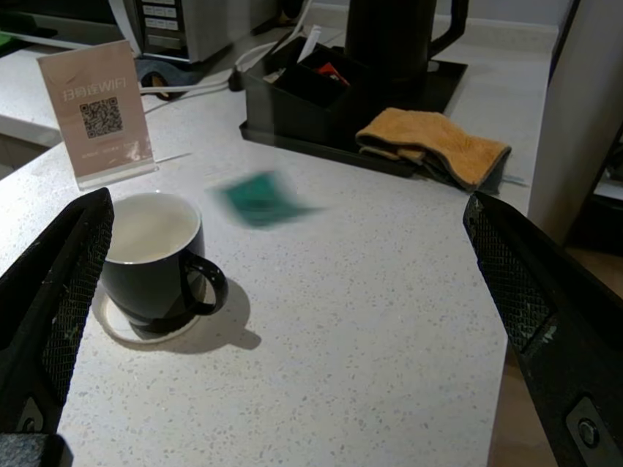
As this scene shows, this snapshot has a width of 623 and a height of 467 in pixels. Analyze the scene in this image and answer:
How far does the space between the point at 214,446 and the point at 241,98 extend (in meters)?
0.55

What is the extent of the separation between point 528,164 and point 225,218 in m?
0.37

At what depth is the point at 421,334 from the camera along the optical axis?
0.41 metres

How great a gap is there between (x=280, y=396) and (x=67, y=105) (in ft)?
1.27

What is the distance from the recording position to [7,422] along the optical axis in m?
0.07

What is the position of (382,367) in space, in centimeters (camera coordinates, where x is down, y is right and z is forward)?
(10.5, 5.4, 38.8)

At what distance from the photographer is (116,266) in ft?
1.08

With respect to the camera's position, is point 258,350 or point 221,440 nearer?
point 221,440

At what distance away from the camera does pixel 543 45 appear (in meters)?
0.88

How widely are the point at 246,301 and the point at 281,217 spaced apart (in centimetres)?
12.4

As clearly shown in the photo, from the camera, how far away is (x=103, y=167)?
0.56 m

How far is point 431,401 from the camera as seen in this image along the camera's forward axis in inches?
14.52

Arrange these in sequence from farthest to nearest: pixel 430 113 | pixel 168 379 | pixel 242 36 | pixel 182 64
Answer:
pixel 242 36, pixel 182 64, pixel 430 113, pixel 168 379

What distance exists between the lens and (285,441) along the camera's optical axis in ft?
1.10

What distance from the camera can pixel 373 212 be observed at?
534 millimetres

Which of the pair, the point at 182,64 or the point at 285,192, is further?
the point at 182,64

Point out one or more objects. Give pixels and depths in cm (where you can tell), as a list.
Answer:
- cup [151, 253]
- blurred green sachet [261, 197]: 54.8 cm
- QR sign [99, 110]: 52.1 cm
- black compartment box [301, 84]: 63.3 cm
- orange cloth [433, 142]: 57.9 cm
- black kettle [400, 17]: 65.7 cm

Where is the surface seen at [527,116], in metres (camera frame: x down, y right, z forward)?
(-0.163, 0.294, 0.695)
